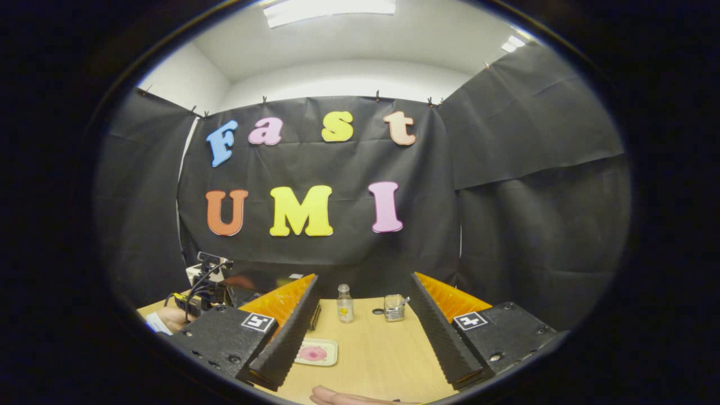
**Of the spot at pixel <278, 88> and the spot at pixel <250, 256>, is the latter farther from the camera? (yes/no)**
no

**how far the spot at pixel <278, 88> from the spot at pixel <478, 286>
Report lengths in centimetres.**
210

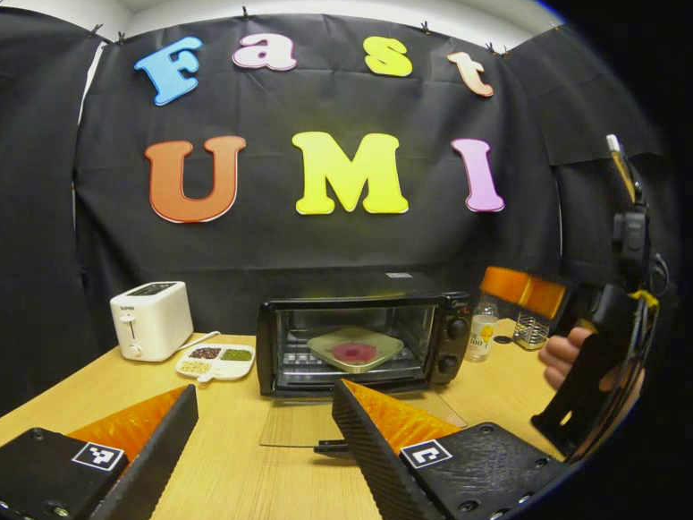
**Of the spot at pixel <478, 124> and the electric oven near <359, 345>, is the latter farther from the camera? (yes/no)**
no

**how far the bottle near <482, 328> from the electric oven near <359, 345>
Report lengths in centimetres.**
25

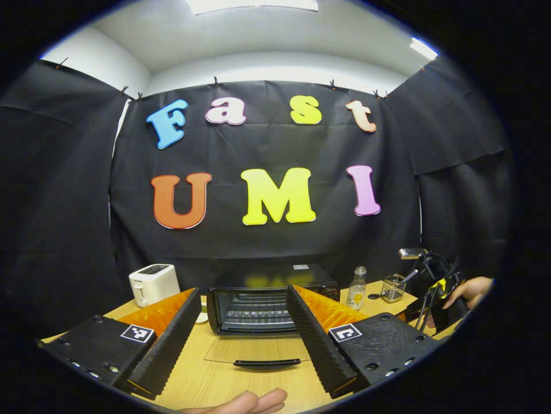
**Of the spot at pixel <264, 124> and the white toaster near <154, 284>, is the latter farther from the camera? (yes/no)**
no

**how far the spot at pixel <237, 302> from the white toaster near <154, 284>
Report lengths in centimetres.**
29

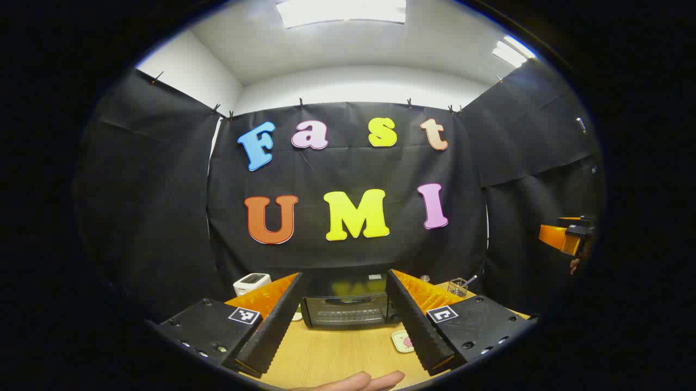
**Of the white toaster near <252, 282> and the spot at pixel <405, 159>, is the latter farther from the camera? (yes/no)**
yes

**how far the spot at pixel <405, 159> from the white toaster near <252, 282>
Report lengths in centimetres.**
106

